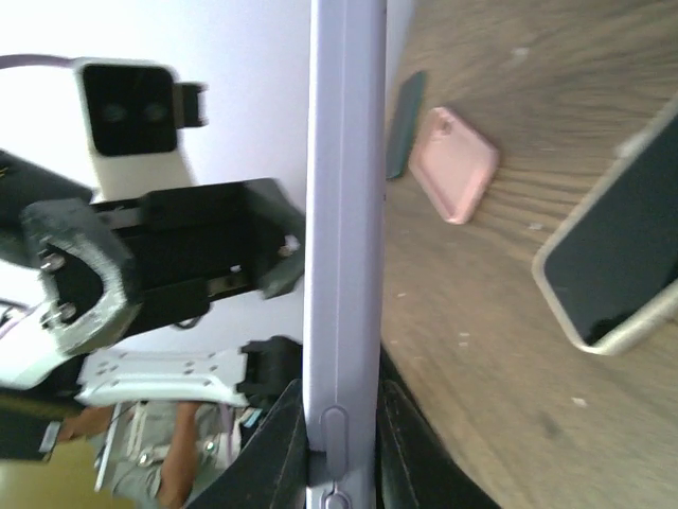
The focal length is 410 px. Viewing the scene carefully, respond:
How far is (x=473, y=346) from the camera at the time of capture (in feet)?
1.11

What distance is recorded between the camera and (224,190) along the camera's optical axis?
0.722ft

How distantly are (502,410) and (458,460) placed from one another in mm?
67

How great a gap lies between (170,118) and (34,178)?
3.91 inches

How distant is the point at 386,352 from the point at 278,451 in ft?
1.46

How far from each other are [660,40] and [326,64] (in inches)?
10.23

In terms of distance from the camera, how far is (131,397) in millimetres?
487

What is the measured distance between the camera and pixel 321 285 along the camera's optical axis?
0.07 metres

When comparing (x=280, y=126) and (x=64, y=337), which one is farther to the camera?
(x=280, y=126)

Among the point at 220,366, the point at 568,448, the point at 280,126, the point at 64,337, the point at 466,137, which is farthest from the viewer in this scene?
the point at 280,126

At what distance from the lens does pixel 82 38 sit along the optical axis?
626 mm

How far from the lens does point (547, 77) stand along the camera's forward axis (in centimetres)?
31.4

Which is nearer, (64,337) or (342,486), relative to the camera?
(342,486)

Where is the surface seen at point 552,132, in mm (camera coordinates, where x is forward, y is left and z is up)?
(297, -156, 89)

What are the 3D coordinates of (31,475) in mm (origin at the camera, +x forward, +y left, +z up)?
(1261, 941, -680)

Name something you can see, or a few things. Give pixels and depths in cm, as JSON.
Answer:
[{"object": "cased phone", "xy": [456, 164], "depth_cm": 41.4}]

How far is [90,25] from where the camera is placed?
624 millimetres

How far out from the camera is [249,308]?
0.82m
